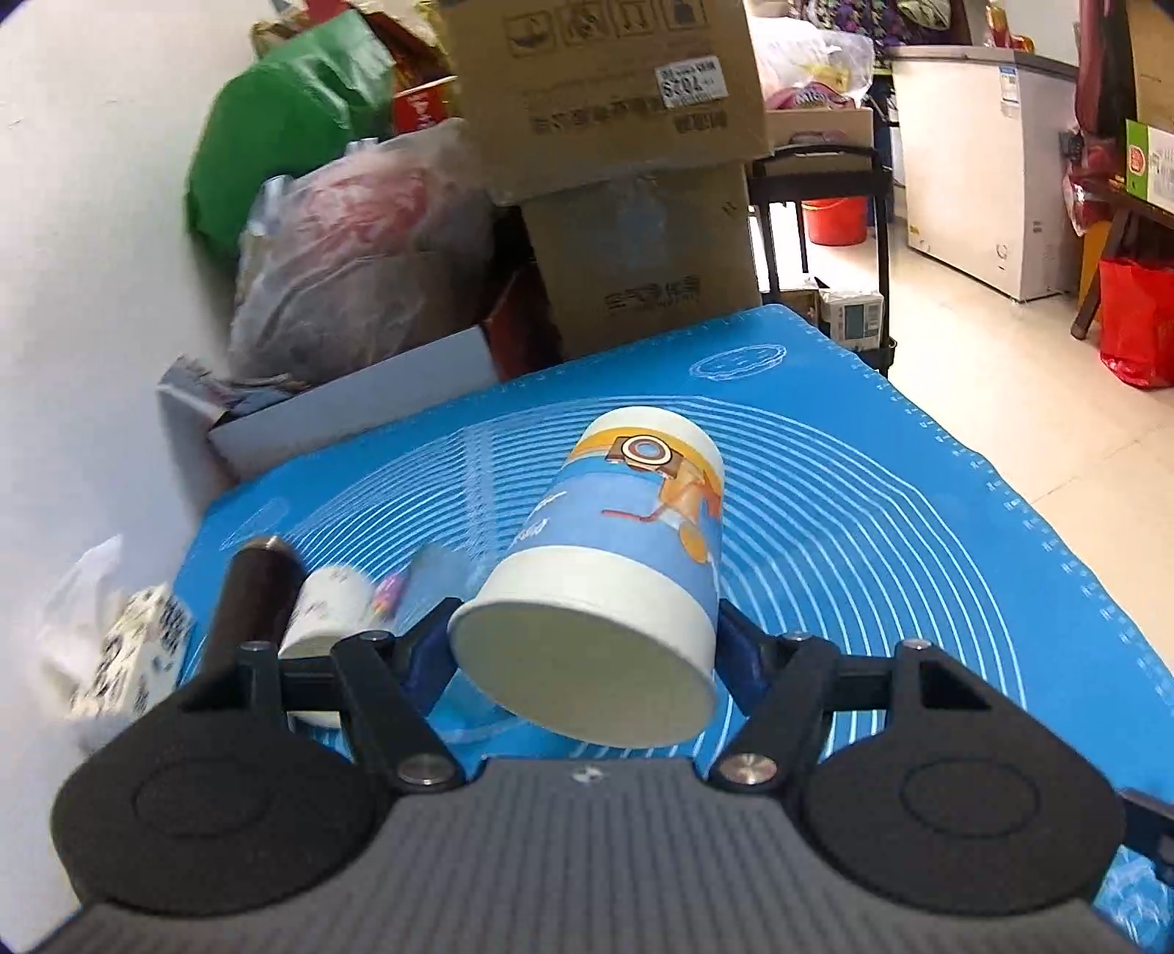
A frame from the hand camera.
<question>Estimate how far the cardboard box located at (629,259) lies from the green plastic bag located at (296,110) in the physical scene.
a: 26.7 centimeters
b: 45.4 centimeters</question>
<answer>b</answer>
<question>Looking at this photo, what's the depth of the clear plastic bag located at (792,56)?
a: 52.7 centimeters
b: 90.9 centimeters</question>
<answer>a</answer>
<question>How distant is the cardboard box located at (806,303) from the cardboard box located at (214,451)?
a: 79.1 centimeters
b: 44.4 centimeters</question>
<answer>a</answer>
